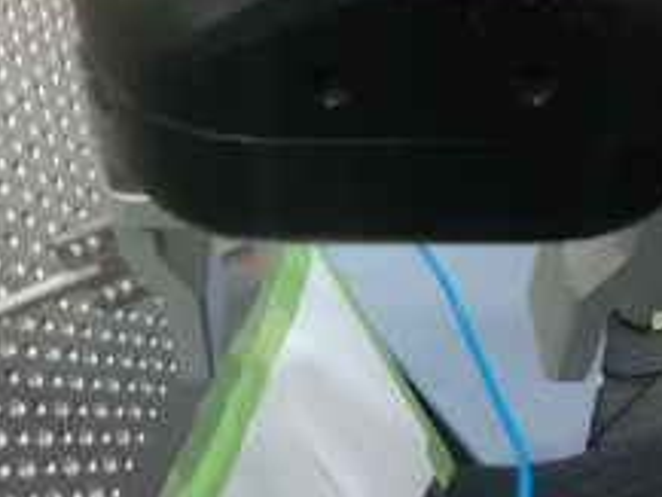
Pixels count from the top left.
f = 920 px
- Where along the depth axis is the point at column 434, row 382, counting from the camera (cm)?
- It's 92.5 cm away.
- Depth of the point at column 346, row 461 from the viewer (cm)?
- Maybe 71.6 cm.
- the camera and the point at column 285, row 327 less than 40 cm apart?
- No.
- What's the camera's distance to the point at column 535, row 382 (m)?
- It's roughly 1.064 m from the lens.
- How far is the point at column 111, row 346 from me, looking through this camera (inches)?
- About 19.2 in from the camera.
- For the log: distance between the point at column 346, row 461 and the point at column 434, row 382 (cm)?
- Close to 23.1 cm.
